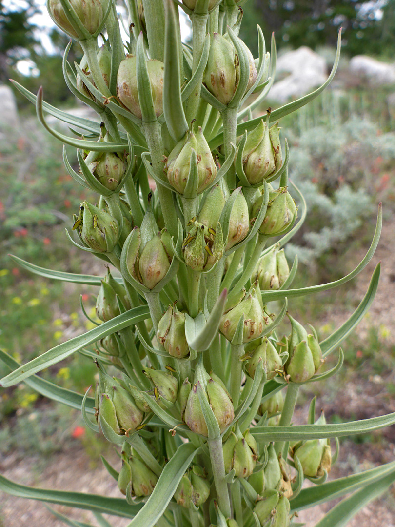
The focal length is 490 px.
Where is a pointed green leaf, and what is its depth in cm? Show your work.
Pixel: (336, 282)
Opposite edges: (263, 301), (379, 239)
Size in the image = sqrt((379 - 263)^2 + (301 - 239)^2) = 132 px
Physical size: about 3.8 cm
Depth = focal length * physical size / size in the image = 490 * 3.8 / 132 = 14.1 cm
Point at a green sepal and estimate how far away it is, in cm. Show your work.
Pixel: (243, 70)
Opposite edges: (228, 26), (237, 108)
Size in the image = sqrt((237 - 228)^2 + (108 - 26)^2) = 82 px
Physical size: about 2.1 cm
Depth = focal length * physical size / size in the image = 490 * 2.1 / 82 = 12.5 cm
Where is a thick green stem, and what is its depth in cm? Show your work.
Pixel: (158, 170)
Opposite edges: (150, 123), (173, 235)
Size in the image = sqrt((173 - 150)^2 + (235 - 123)^2) = 114 px
Physical size: about 3.0 cm
Depth = focal length * physical size / size in the image = 490 * 3.0 / 114 = 12.9 cm
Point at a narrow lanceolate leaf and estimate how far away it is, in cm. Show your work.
Pixel: (283, 109)
Opposite edges: (211, 150), (338, 63)
Size in the image = sqrt((338 - 211)^2 + (150 - 63)^2) = 154 px
Physical size: about 4.4 cm
Depth = focal length * physical size / size in the image = 490 * 4.4 / 154 = 14.0 cm
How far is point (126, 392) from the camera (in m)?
0.140
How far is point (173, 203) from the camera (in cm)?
13.7
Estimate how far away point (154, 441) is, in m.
0.169
